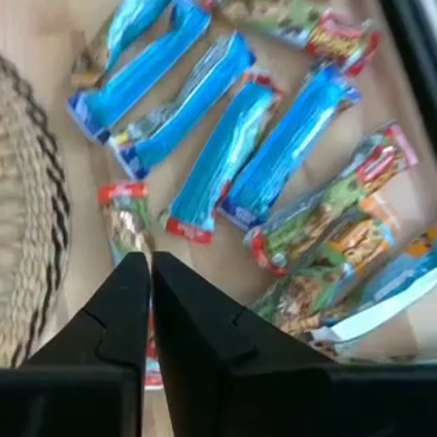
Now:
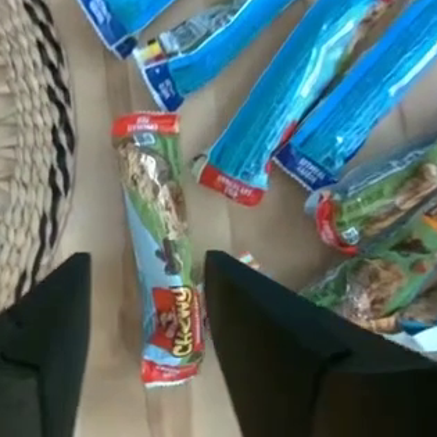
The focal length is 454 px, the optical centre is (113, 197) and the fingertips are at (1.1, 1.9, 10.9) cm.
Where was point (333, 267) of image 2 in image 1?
[270, 285]
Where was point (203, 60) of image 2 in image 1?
[160, 142]
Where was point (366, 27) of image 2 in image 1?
[271, 112]
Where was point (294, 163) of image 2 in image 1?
[233, 210]
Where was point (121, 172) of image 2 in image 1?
[106, 227]
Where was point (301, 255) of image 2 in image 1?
[247, 280]
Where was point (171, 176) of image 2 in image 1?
[144, 227]
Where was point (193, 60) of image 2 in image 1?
[153, 142]
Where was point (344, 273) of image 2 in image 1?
[279, 289]
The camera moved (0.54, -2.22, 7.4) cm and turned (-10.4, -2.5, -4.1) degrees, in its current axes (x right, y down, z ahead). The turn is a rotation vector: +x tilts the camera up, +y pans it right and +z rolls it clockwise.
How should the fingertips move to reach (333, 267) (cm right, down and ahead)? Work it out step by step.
In image 1: (270, 285)
Lens distortion: small
Without the rotation = (270, 285) rotated by (10.4, 2.5, 4.1) degrees = (285, 214)
Parallax in y = 214 - 267 = -53 px
Pixels from centre = 214 - 197 = 17 px
Depth = (focal length * move down - pixels from centre * move ahead) / parallax = (454 * (-2.22) - 17 * 7.4) / (-53) = (-1007.88 - 125.8) / (-53) = -1133.68 / (-53) = 21.4 cm
Right of the camera = (x - centre x) * depth / focal length = (333 - 113) * 21.4 / 454 = 10.4 cm
Down from the camera = (y - centre y) * depth / focal length = (267 - 197) * 21.4 / 454 = 3.3 cm
From the fingertips = (right, down, depth) - fingertips = (10.4, 3.3, 21.4) - (1.1, 1.9, 10.9) = (9.3, 1.4, 10.5) cm
Between the fingers? no
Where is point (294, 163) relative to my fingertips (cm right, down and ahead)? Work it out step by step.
In image 1: (233, 210)
Lens distortion: small
Without the rotation = (233, 210) rotated by (10.4, 2.5, 4.1) degrees = (257, 136)
Parallax in x = 257 - 294 = -37 px
Pixels from centre = 257 - 113 = 144 px
Depth = (focal length * move right - pixels from centre * move ahead) / parallax = (454 * 0.54 - 144 * 7.4) / (-37) = (245.16 - 1065.6) / (-37) = -820.44 / (-37) = 22.2 cm
Right of the camera = (x - centre x) * depth / focal length = (294 - 113) * 22.2 / 454 = 8.9 cm
Down from the camera = (y - centre y) * depth / focal length = (163 - 197) * 22.2 / 454 = -1.7 cm
From the fingertips = (right, down, depth) - fingertips = (8.9, -1.7, 22.2) - (1.1, 1.9, 10.9) = (7.8, -3.6, 11.3) cm
Between the fingers? no
